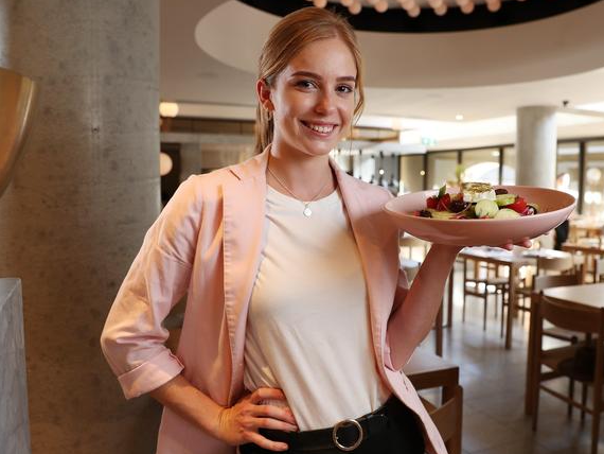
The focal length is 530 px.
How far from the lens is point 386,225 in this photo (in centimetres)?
115

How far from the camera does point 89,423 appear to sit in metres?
1.63

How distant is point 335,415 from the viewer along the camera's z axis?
1.04m

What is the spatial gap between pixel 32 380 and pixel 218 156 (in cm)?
1094

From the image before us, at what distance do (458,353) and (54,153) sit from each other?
165 inches

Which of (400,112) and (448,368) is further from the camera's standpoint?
(400,112)

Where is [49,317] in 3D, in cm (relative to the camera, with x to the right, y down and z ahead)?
(-74, 26, 155)

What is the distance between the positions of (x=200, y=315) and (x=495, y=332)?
16.6ft

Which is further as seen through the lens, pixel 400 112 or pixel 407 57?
pixel 400 112

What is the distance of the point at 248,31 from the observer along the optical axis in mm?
5559

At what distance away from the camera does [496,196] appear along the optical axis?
1.17 metres

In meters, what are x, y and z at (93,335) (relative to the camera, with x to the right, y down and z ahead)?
(-0.63, 0.33, 1.60)

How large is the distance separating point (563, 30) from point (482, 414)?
402 cm

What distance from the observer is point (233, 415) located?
41.2 inches

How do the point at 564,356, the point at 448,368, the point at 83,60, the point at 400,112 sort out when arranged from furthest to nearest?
1. the point at 400,112
2. the point at 564,356
3. the point at 448,368
4. the point at 83,60

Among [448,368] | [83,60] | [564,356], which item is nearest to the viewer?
[83,60]

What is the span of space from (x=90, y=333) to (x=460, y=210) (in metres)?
1.14

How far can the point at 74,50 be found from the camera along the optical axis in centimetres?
152

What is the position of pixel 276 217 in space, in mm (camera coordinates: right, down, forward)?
(-54, -18, 1096)

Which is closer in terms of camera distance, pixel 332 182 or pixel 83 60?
pixel 332 182

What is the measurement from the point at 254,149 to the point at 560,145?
11807 mm

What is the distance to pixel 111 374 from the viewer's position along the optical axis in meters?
1.64

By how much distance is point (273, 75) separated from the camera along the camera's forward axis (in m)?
1.09
